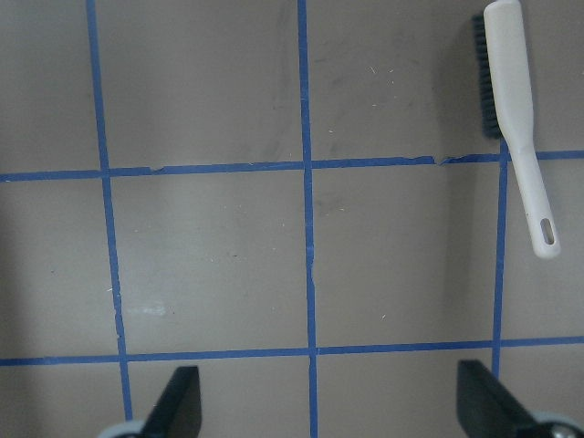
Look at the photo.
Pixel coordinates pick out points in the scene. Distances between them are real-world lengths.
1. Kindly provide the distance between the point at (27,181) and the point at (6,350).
22.7 cm
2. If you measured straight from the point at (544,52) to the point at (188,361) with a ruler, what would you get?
57.7 cm
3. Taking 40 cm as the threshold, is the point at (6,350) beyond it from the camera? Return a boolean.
True
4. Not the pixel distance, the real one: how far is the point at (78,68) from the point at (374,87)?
34.7 cm
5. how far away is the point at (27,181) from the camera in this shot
51.3 cm
